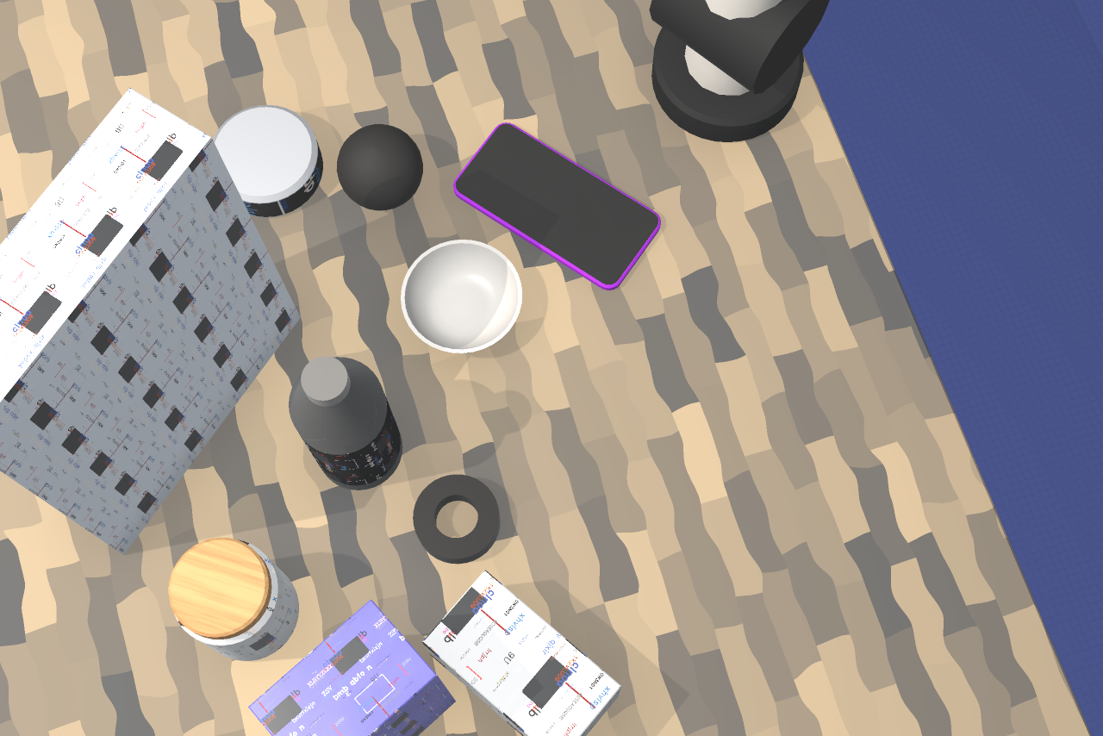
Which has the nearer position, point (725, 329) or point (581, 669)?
point (581, 669)

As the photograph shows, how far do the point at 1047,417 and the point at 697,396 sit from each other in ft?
2.935

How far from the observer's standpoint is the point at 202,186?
2.900 feet

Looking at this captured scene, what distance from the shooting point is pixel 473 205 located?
1169 millimetres

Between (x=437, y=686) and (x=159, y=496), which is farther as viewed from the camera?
(x=159, y=496)

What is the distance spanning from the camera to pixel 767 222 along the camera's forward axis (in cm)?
116.8

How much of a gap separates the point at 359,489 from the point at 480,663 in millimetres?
180

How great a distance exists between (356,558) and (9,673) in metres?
0.260

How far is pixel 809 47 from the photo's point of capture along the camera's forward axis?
6.646 feet

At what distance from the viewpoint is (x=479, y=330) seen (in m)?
1.138

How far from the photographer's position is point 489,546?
1.080m

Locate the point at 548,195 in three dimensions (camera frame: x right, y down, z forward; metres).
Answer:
(-0.002, -0.136, 1.169)

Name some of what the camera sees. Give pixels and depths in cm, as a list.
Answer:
- box (356, 685): 90.0 cm
- bottle (345, 422): 97.7 cm

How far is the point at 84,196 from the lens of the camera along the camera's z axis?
2.782 feet

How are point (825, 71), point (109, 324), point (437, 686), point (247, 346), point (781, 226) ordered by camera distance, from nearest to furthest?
point (109, 324)
point (437, 686)
point (247, 346)
point (781, 226)
point (825, 71)

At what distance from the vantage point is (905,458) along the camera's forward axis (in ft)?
3.632

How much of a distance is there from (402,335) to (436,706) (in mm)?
292

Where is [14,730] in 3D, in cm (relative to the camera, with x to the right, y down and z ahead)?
(-38.1, 25.7, 105.1)
